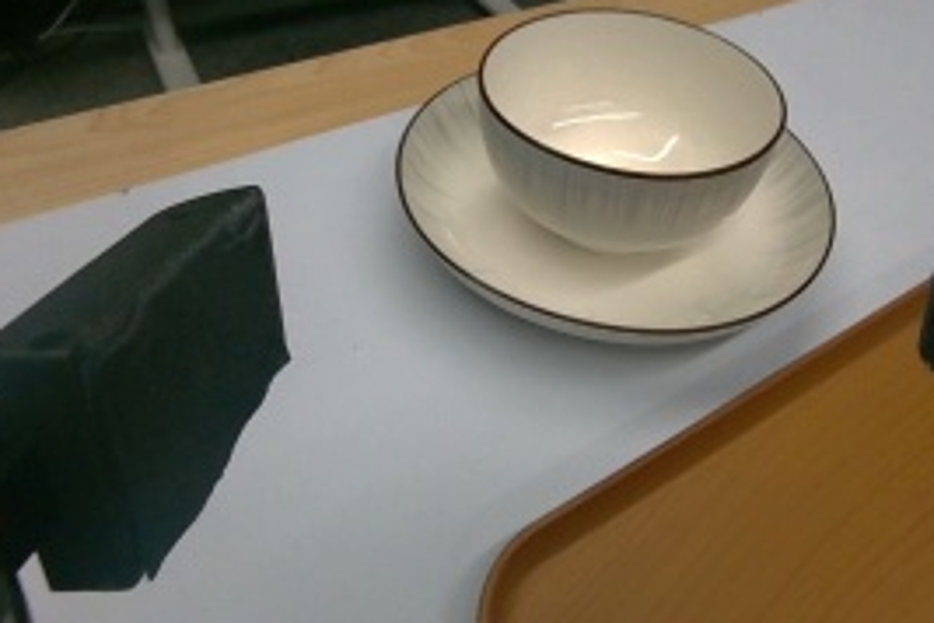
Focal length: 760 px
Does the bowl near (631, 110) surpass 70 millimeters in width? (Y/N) Y
